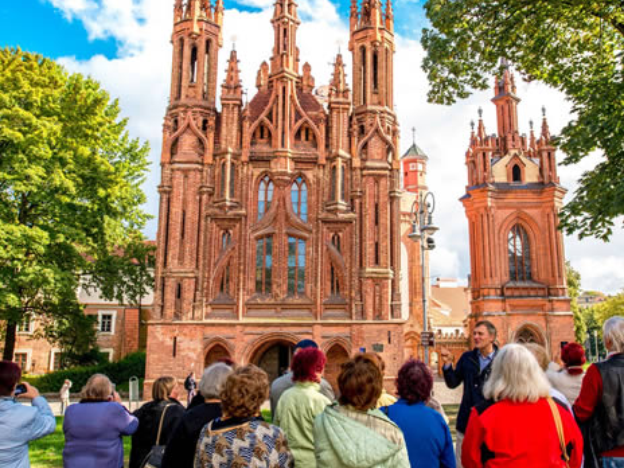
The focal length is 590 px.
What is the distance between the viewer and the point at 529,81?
48.4 feet

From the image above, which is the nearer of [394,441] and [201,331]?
[394,441]

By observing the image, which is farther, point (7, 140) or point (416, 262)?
point (416, 262)

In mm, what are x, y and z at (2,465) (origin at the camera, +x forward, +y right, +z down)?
(4767, -2398, 1797)

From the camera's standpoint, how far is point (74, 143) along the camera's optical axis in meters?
26.9

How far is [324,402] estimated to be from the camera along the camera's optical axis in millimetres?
4670

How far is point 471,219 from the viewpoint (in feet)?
125

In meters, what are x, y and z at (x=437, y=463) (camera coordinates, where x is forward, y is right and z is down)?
(4.27, 0.91, 1.66)

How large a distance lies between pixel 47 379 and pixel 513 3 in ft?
88.9

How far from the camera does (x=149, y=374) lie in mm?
27343

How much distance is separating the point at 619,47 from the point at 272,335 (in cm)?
1946

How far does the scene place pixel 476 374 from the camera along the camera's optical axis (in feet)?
20.6

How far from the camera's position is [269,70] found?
108ft

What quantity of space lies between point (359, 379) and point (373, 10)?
99.6 feet

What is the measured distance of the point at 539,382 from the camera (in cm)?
369

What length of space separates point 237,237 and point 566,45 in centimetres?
1819

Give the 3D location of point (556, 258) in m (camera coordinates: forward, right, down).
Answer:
(35.66, 15.05, 1.53)

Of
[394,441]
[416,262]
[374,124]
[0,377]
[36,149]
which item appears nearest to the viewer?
[394,441]

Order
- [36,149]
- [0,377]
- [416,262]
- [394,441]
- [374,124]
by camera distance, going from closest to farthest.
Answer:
[394,441] → [0,377] → [36,149] → [374,124] → [416,262]

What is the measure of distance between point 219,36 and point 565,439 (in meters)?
30.7

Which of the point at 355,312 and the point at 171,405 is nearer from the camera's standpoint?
the point at 171,405

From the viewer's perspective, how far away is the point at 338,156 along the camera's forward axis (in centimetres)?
2902

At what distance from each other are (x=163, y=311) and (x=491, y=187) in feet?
69.7
